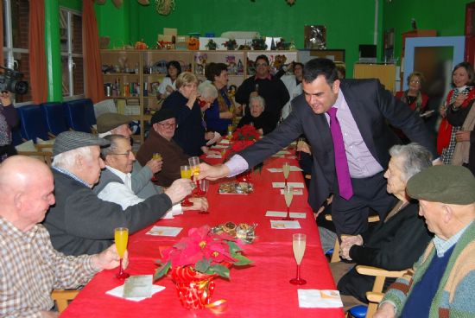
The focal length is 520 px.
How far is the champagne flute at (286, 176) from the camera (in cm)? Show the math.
Edges: (286, 162), (286, 186)
Physical size ≈ 18.3 cm
Size in the image = 186 - 162 = 24 px
Distance from the camera = focal length · physical size / size in the image = 520 · 18.3 / 24 = 396.5 cm
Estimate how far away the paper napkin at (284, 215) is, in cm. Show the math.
Edges: (265, 213), (306, 215)
Physical size ≈ 24.9 cm
Size in the image = √((306 - 265)² + (215 - 213)²) = 41 px
Distance from the camera = focal length · physical size / size in the image = 520 · 24.9 / 41 = 315.8 cm
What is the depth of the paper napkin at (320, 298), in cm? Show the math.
Edges: (297, 298), (341, 299)
Physical size ≈ 16.5 cm
Size in the image = √((341 - 297)² + (299 - 298)²) = 44 px
Distance from the camera = focal length · physical size / size in the image = 520 · 16.5 / 44 = 195.0 cm
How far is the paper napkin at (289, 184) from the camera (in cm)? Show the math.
Edges: (272, 185), (304, 185)
Physical size ≈ 25.5 cm
Size in the image = 304 - 272 = 32 px
Distance from the camera = focal length · physical size / size in the image = 520 · 25.5 / 32 = 414.4 cm
